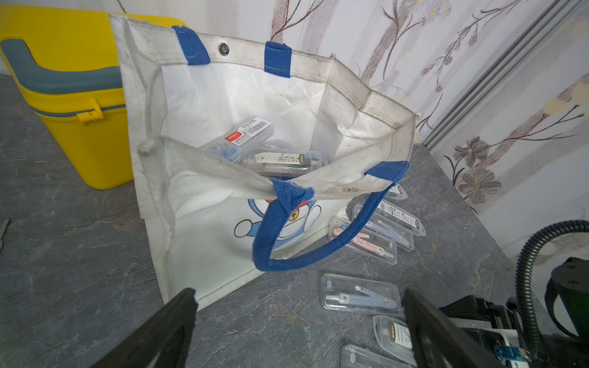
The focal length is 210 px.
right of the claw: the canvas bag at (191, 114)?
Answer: no
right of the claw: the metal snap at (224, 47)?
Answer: no
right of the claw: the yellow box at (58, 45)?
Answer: no
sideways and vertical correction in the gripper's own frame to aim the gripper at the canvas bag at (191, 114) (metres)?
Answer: left by 0.123 m / up by 0.047 m
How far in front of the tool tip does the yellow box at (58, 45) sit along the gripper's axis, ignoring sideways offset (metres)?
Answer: 0.181 m
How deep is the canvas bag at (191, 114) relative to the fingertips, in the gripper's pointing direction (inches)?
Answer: 7.0 in
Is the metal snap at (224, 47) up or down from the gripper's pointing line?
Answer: up
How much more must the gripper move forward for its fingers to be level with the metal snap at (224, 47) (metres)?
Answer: 0.255 m
